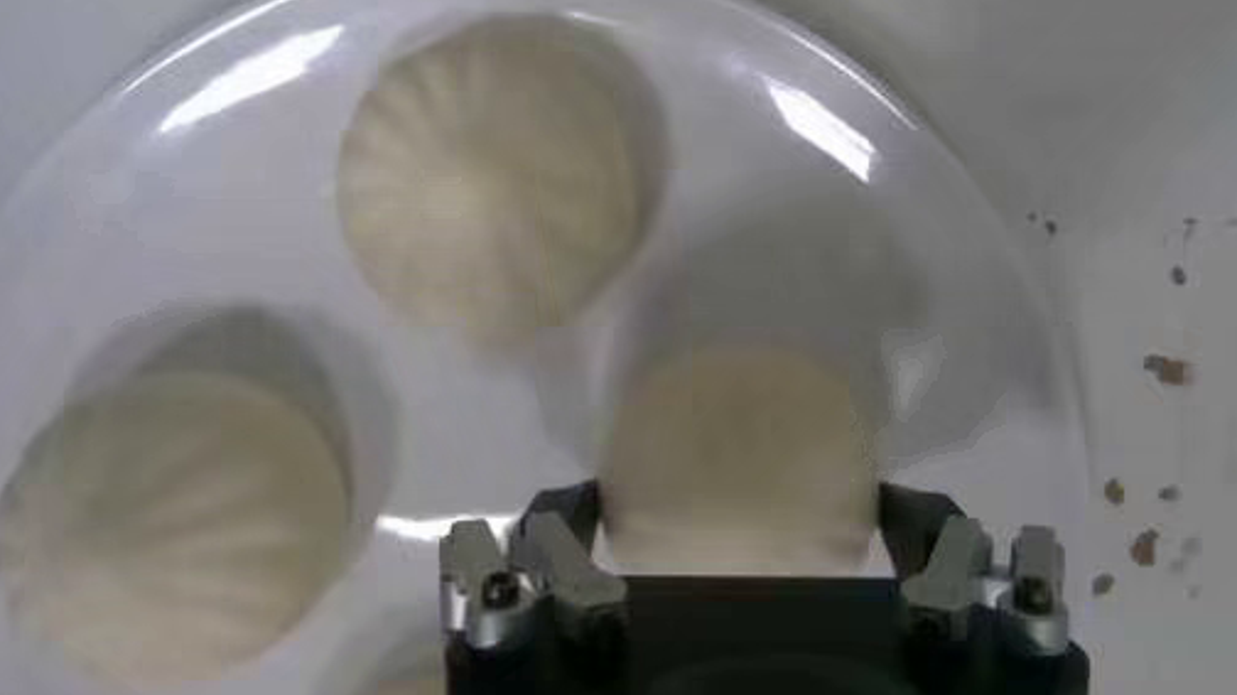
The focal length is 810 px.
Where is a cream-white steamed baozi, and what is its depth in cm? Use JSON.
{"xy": [170, 512], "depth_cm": 19.3}
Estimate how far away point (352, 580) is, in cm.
23.5
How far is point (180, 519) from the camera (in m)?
0.193
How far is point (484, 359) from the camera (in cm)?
23.6
